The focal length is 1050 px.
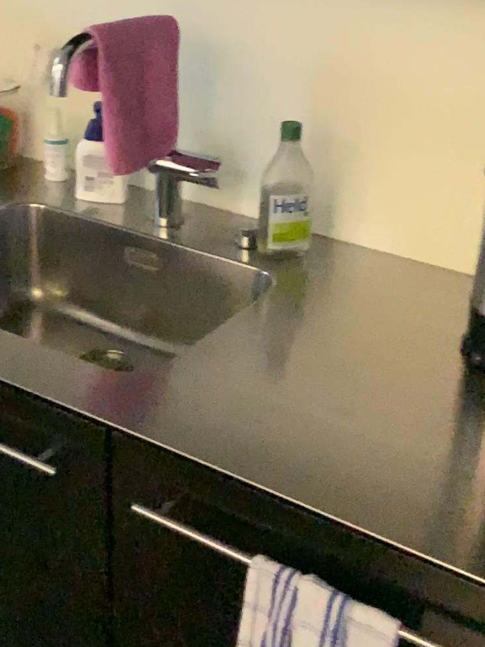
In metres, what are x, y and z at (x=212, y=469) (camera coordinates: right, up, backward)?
(-0.03, -0.15, -1.07)

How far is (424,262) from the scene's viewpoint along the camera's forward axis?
1545 mm

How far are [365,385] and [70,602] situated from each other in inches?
17.2

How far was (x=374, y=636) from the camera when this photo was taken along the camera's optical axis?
1.00m

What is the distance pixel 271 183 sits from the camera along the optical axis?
4.94 ft

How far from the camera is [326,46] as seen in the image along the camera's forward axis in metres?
1.49

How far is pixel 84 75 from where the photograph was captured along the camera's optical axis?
4.61 feet

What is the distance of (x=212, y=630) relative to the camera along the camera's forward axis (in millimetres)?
1172

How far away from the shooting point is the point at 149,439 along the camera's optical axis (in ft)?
3.62

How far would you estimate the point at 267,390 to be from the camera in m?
1.21

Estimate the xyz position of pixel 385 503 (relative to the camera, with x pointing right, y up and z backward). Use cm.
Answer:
(13, -17, -102)

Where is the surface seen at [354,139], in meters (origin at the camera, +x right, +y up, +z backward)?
(0.17, 0.27, -1.52)

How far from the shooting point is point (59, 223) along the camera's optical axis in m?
1.68
